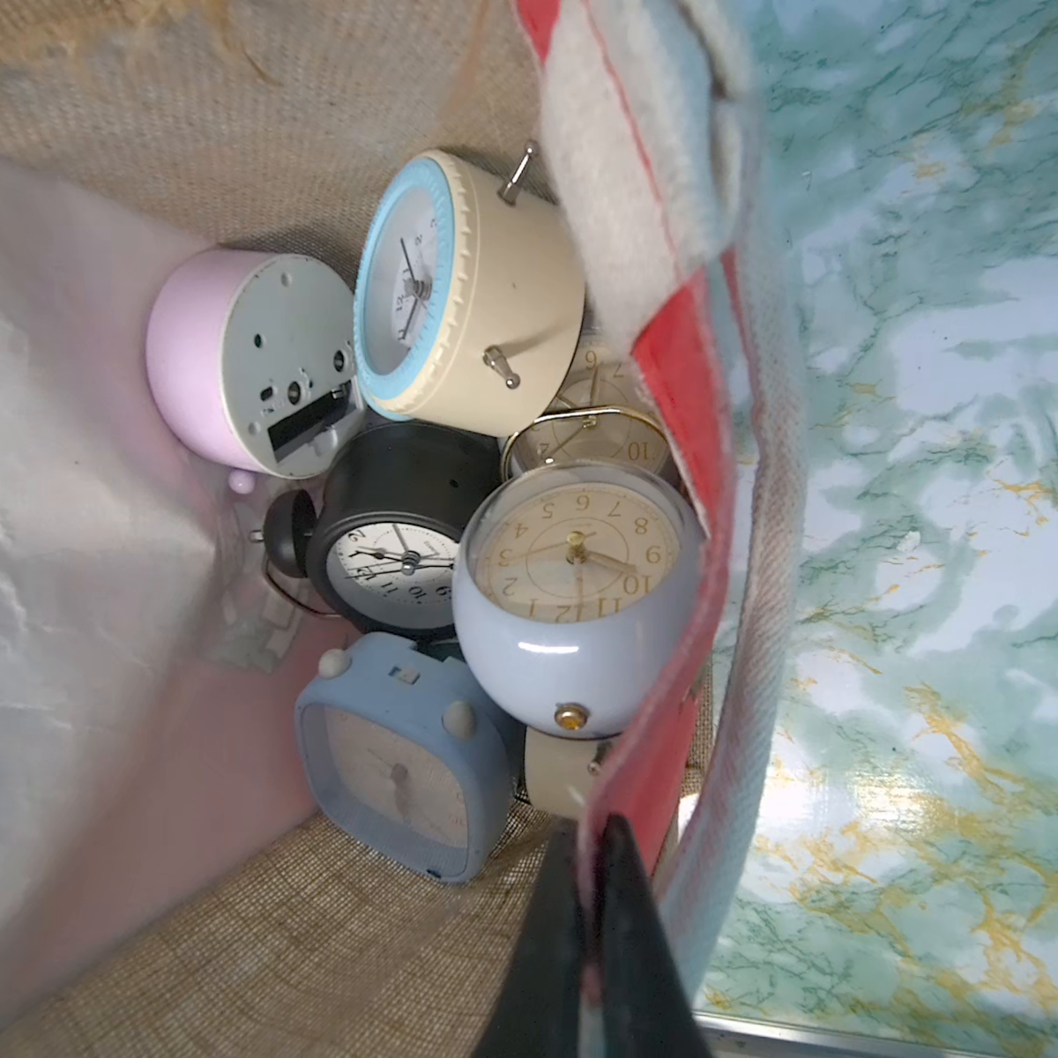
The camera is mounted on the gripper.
- From the camera's view, which side of the cream dial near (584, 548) should you push, left or right, to slide it away from the black round clock?
- Left
- If the camera were pointing due north, would the cream dial be west or east of the black round clock?
- East
